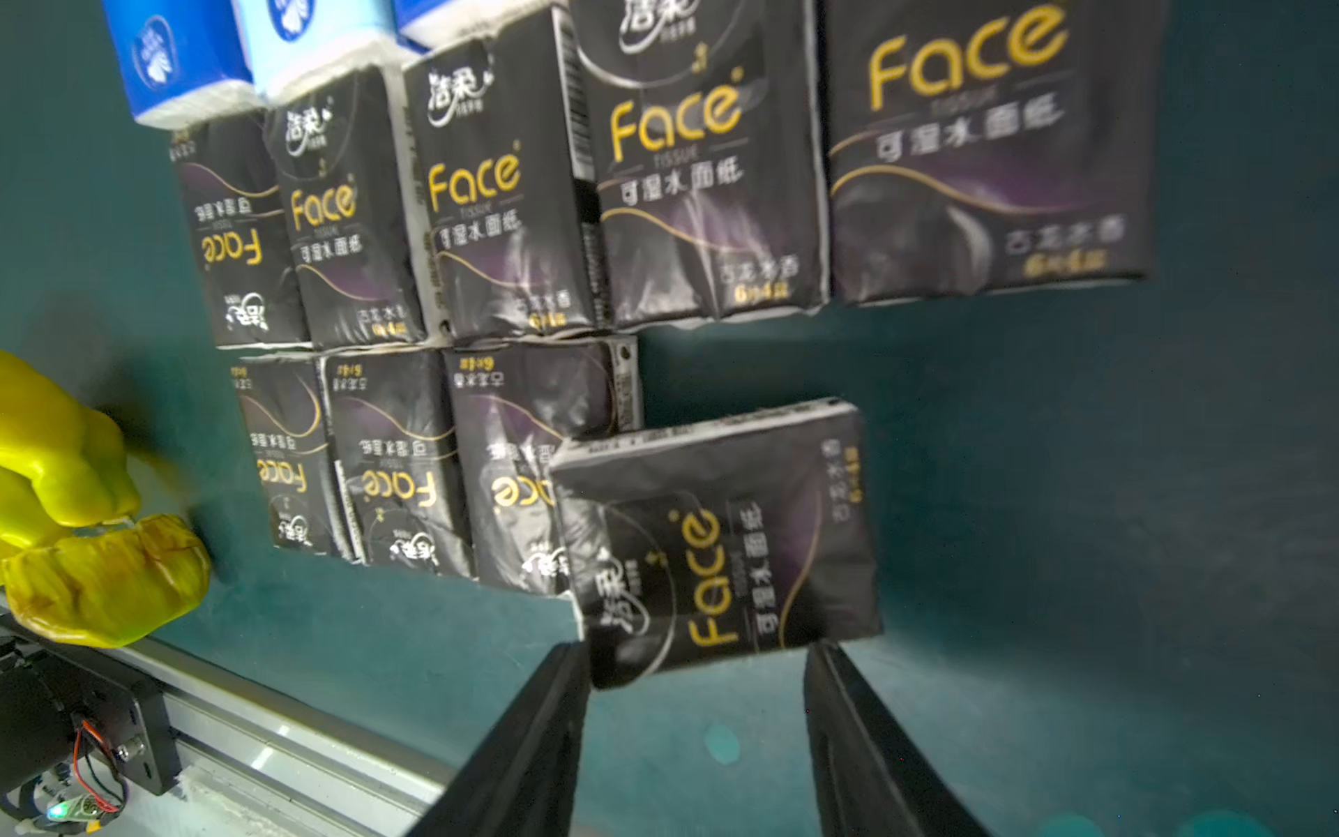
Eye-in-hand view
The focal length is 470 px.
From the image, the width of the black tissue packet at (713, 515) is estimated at 0.057 metres.
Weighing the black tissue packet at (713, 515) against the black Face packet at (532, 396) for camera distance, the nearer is the black tissue packet.
